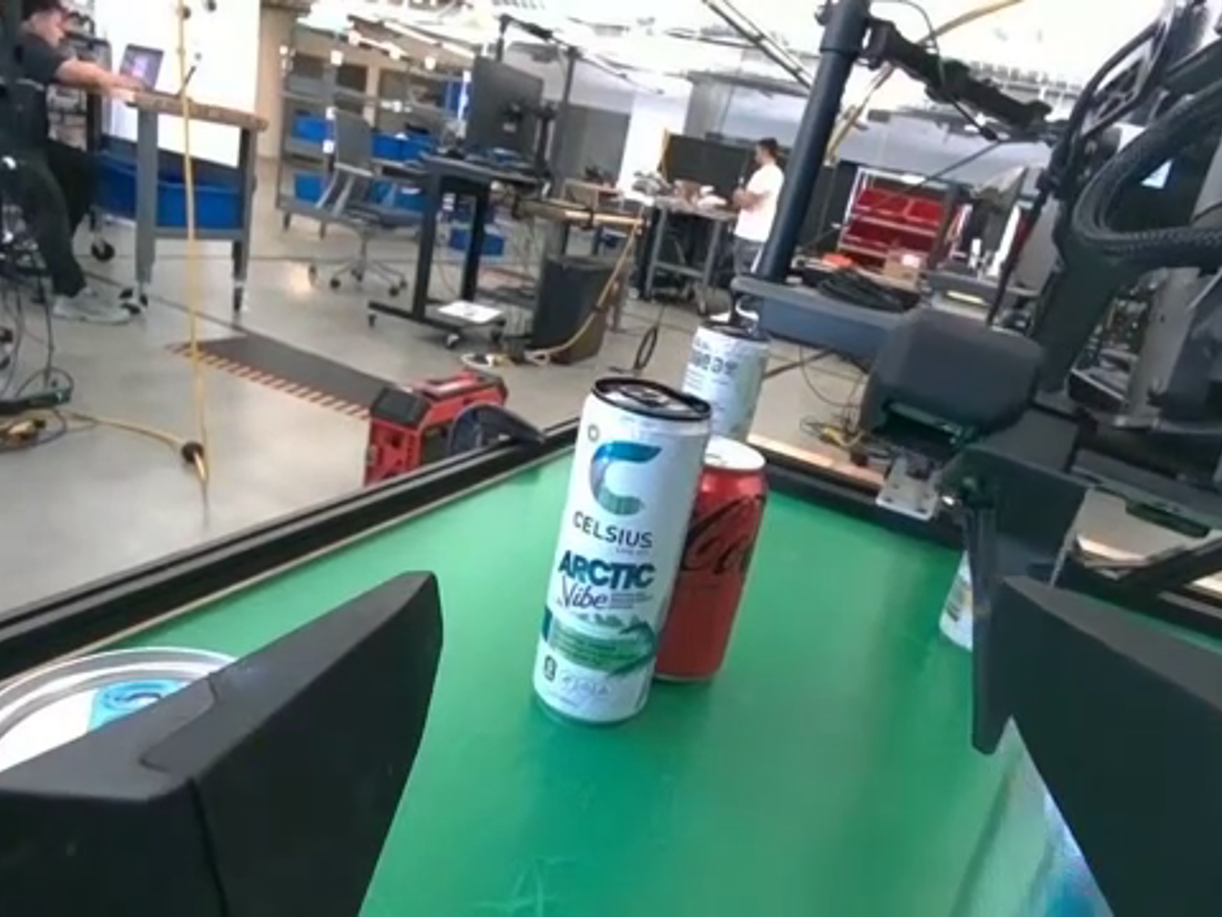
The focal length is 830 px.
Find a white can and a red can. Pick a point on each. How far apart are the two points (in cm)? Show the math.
White can: pixel (645, 421), depth ≈ 33.3 cm
Red can: pixel (729, 500), depth ≈ 40.1 cm
Offset in the image plane ≈ 5.3 cm
Depth offset = 40.1 − 33.3 = 6.8 cm
Distance = √(offset in the image plane² + depth offset²) = √(5.3² + 6.8²) = 8.6 cm
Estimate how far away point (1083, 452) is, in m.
0.23
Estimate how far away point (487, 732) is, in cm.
36.2
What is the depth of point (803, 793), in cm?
36.5
